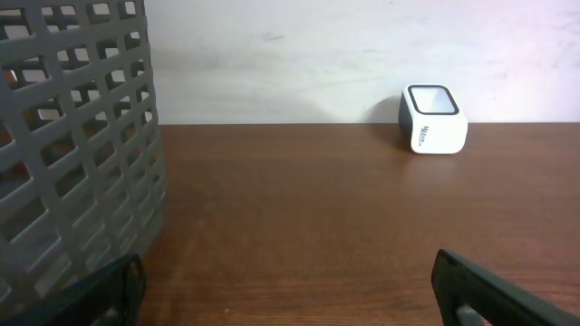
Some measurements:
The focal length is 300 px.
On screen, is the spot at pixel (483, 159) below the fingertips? no
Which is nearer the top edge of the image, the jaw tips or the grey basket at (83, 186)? the grey basket at (83, 186)
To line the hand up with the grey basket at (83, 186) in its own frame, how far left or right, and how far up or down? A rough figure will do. left by 140 millimeters and down by 29 millimeters
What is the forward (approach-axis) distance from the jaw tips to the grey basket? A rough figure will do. 100 millimeters
